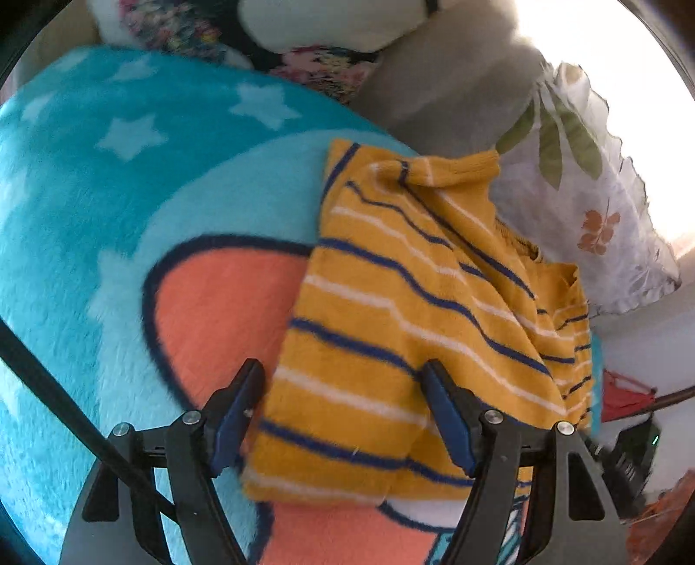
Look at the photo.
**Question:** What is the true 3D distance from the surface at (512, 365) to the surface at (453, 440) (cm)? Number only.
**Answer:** 9.6

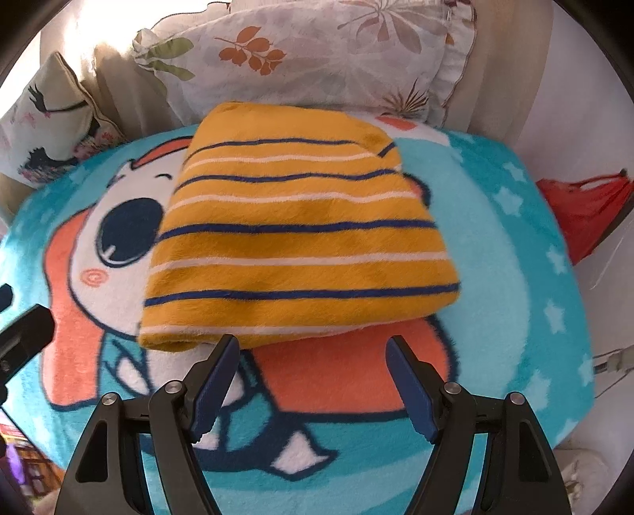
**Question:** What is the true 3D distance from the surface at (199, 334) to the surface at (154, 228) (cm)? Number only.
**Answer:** 15.6

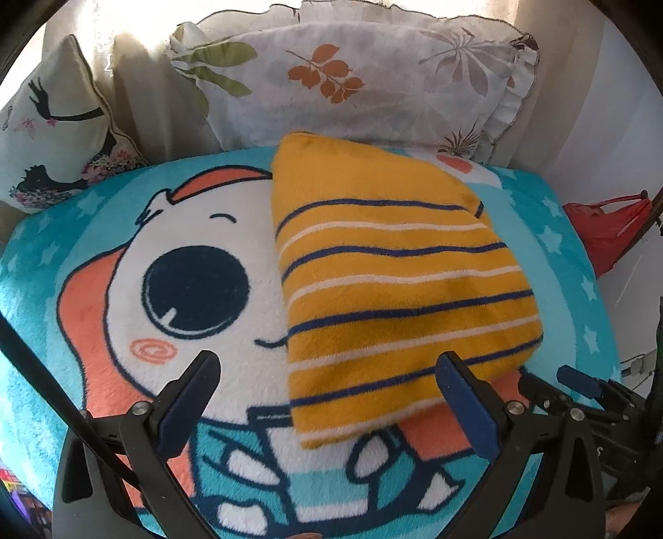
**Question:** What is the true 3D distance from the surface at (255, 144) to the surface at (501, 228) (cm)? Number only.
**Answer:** 35.0

